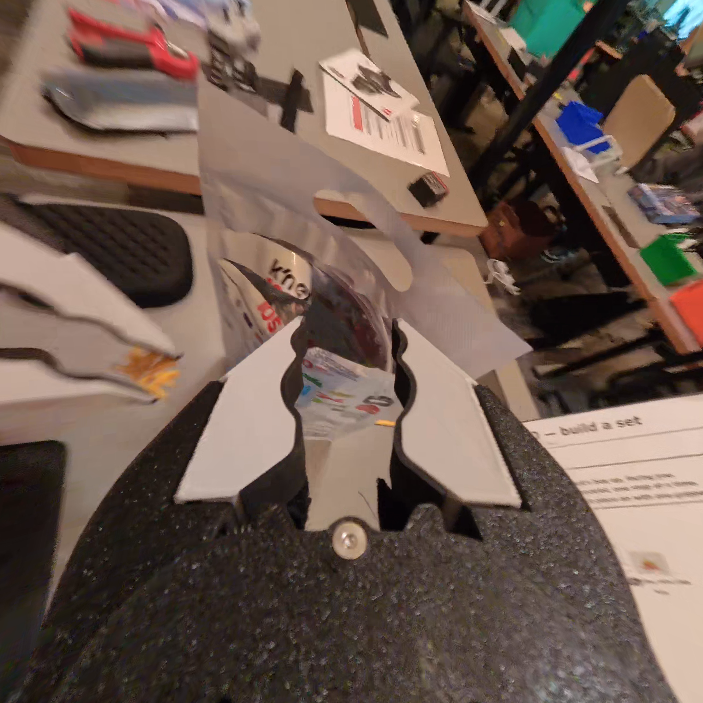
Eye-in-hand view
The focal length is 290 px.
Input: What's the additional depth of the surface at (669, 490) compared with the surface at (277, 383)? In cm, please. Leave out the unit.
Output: 12.0
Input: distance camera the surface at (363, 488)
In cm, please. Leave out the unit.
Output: 38.6
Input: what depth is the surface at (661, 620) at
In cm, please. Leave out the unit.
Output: 19.8
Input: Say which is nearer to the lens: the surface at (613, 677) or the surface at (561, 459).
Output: surface at (613, 677)
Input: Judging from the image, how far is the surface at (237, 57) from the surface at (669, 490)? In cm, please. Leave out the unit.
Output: 84.8
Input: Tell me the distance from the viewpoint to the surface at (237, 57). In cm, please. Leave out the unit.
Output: 54.5
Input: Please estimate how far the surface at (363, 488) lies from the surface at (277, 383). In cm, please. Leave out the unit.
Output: 34.1
